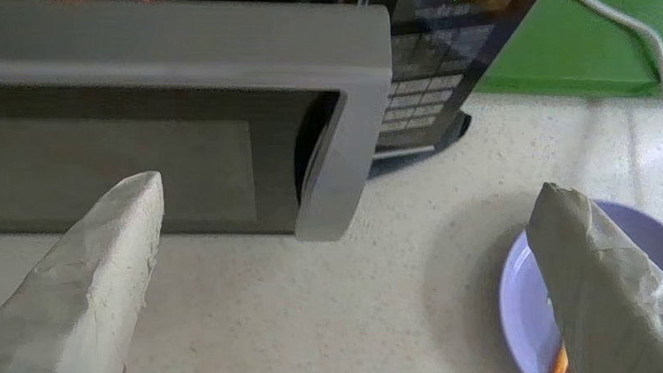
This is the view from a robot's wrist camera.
Operator: Farther one, the spot at pixel (511, 129) or the spot at pixel (49, 211)?
Robot: The spot at pixel (511, 129)
Operator: What's the depth of the spot at pixel (614, 44) in this frame (millimeters)?
Robot: 526 mm
Operator: Give an estimate of the distance between the spot at pixel (213, 316) and the spot at pixel (637, 223). (Unit: millimeters)
Robot: 371 mm
